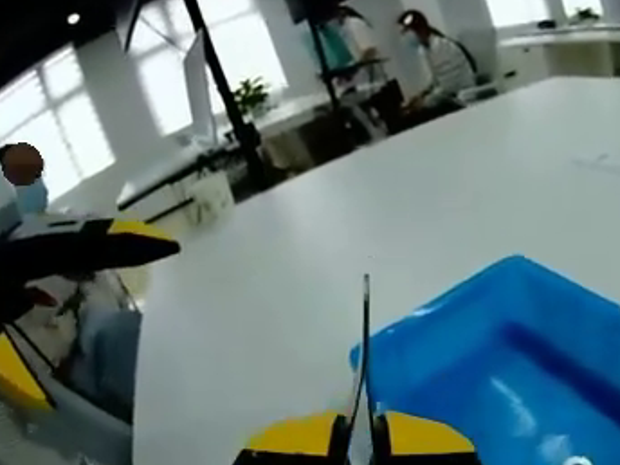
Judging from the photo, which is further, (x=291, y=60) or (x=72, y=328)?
(x=291, y=60)

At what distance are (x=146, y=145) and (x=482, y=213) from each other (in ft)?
13.83

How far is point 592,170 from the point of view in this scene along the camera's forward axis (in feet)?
1.18

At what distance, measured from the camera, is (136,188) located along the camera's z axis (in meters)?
0.76

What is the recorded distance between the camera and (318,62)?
1.78 metres

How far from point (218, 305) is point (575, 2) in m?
6.90

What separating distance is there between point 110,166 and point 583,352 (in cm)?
451.8

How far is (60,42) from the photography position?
10.704ft

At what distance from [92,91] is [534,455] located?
463.0cm

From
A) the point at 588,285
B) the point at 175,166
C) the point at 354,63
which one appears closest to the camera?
the point at 588,285

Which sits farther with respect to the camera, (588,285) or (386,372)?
(588,285)

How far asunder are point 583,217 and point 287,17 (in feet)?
14.85

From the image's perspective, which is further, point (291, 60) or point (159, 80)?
point (291, 60)

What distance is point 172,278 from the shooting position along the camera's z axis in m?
0.52

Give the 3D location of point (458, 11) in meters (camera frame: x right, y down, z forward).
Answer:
(1.471, -2.300, 3.224)

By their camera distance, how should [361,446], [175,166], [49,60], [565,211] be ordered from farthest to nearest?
[49,60] > [175,166] > [565,211] > [361,446]

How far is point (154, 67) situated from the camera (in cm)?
373.0

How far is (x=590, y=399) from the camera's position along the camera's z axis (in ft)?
0.48

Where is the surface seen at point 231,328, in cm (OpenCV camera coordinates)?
(-7.7, 9.2, 35.4)

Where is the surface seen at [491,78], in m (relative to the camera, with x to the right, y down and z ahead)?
(1.035, -0.908, 1.902)

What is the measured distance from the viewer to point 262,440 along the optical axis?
0.08 m

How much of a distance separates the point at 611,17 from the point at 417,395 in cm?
723.4

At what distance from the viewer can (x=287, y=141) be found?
294.1 cm
